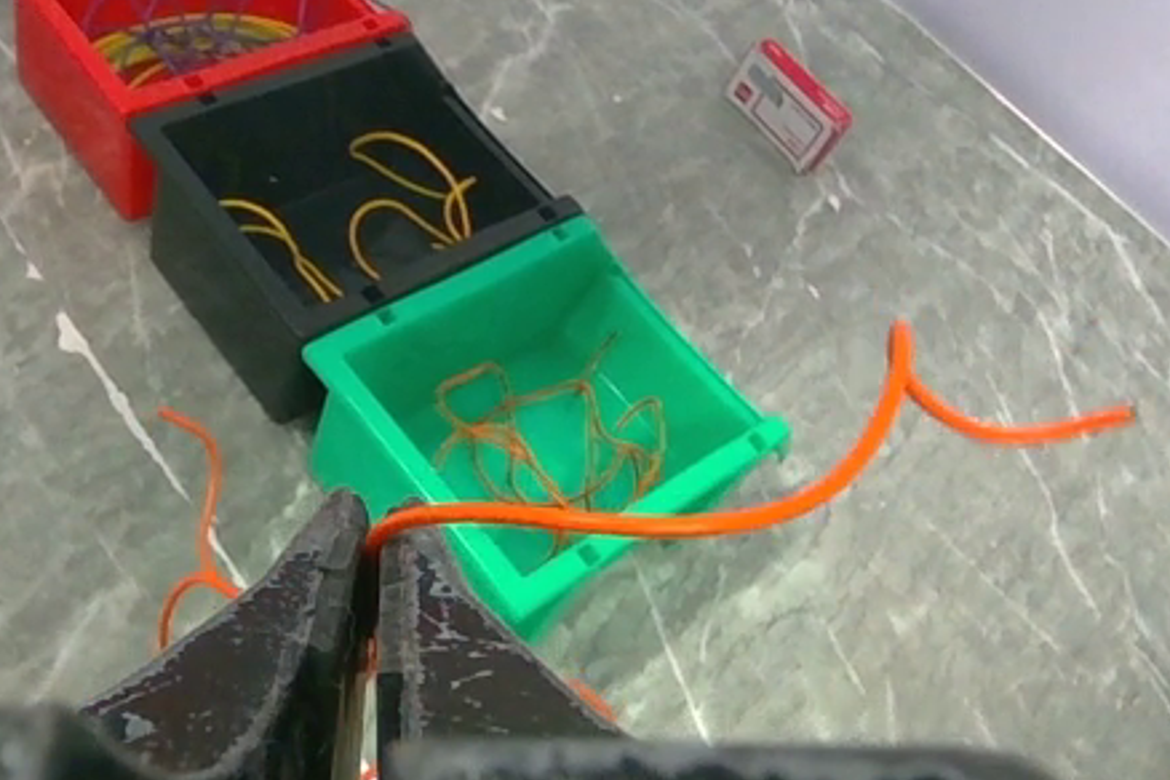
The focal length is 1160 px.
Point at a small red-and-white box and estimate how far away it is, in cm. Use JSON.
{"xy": [786, 102], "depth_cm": 64.0}
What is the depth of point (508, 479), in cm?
48.1
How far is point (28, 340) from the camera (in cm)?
46.6
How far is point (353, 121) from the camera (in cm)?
52.1
